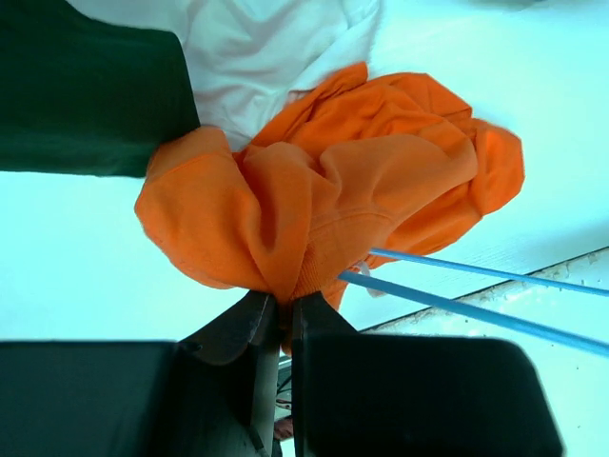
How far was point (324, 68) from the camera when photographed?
1.132ft

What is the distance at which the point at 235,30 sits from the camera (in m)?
0.33

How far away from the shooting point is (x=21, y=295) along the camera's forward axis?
1.445ft

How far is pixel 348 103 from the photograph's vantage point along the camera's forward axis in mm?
348

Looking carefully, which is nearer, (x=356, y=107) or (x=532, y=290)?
(x=356, y=107)

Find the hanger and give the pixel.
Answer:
[457, 309]

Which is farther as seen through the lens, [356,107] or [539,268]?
[539,268]

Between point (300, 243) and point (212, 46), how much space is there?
282 millimetres

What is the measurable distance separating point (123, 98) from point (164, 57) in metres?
0.05

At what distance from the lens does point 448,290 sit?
0.47 metres

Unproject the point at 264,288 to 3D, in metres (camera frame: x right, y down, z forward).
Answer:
(-0.012, 0.017, 0.121)

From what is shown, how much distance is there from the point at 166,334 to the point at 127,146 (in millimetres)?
270

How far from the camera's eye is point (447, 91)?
1.240 feet

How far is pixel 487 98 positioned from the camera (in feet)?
1.28

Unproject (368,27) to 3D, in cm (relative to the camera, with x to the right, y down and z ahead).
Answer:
(6.2, -19.0, 33.9)

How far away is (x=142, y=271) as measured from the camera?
0.44 meters

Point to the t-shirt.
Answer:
(333, 190)

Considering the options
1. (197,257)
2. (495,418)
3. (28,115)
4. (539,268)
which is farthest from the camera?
(539,268)

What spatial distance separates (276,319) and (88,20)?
25.2cm
